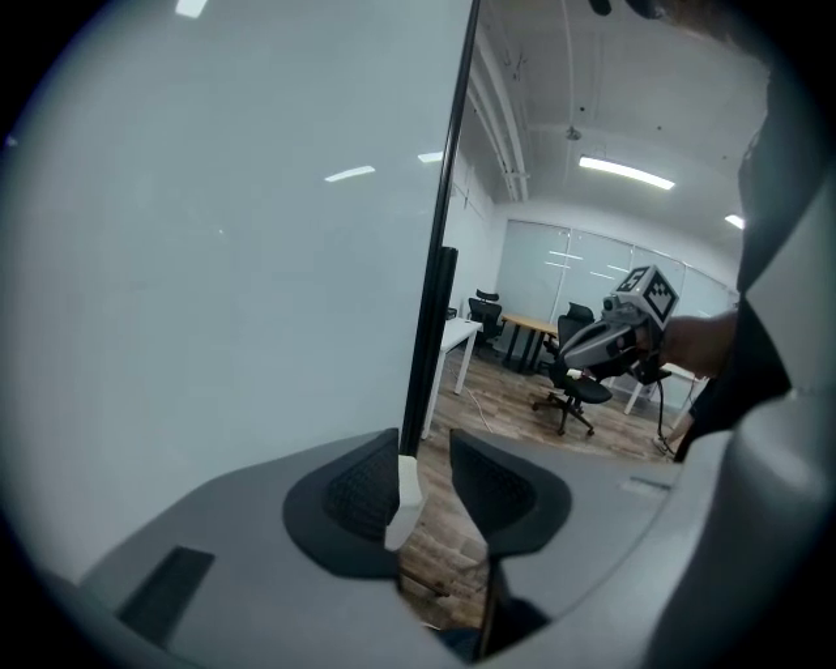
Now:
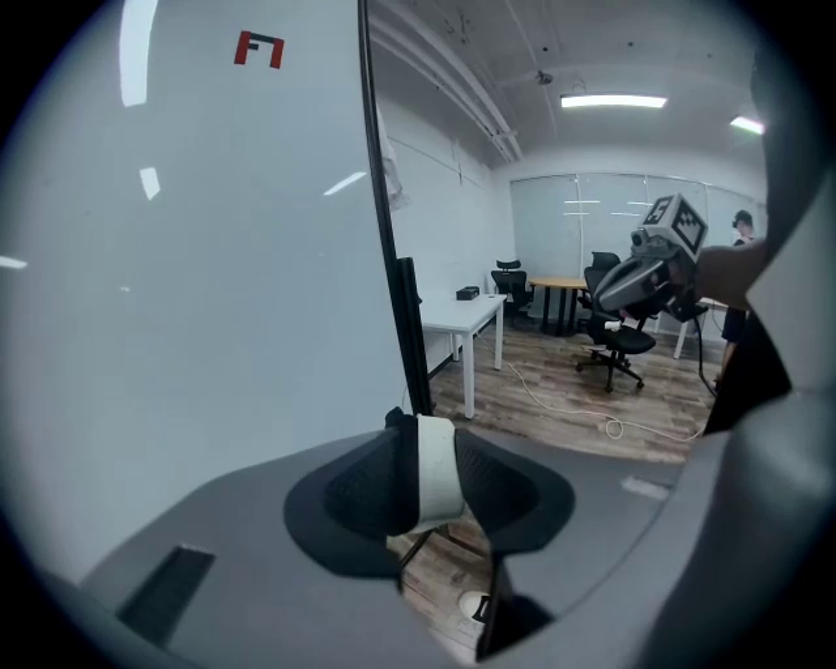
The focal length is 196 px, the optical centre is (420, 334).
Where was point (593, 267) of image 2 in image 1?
[568, 316]
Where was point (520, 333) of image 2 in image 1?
[483, 363]
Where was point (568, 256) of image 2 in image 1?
[543, 302]
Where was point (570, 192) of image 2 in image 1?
[560, 244]
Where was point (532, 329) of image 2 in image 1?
[495, 362]
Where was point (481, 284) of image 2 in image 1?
[458, 307]
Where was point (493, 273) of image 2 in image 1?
[470, 300]
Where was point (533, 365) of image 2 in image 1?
[492, 396]
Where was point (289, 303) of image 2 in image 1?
[304, 234]
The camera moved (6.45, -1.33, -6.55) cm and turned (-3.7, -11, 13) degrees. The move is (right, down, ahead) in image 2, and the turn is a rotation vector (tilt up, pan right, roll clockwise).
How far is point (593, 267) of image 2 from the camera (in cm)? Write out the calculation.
Match in image 1: (568, 316)
Lens distortion: too large to triangulate
Depth by eye ≈ 148.5 cm
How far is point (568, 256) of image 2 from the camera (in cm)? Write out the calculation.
Match in image 1: (543, 302)
Lens distortion: too large to triangulate
Depth by eye ≈ 264.1 cm
